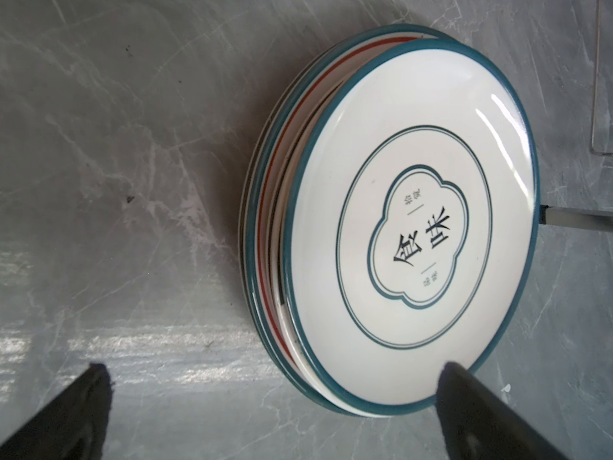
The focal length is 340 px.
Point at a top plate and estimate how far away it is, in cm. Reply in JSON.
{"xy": [414, 197], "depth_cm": 18.5}
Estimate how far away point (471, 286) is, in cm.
21.2
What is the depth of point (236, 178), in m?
0.171
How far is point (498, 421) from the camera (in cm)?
7.4
